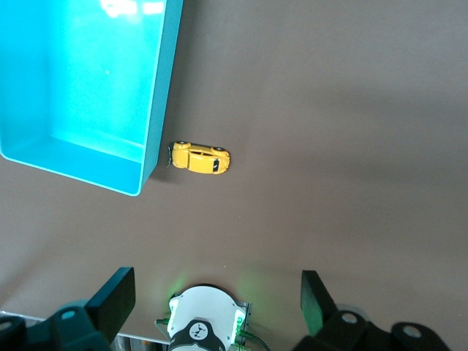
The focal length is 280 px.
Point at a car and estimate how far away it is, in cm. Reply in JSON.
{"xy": [201, 156], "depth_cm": 49.7}
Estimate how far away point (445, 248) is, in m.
0.56
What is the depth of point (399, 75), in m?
0.44
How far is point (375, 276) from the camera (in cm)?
61.2
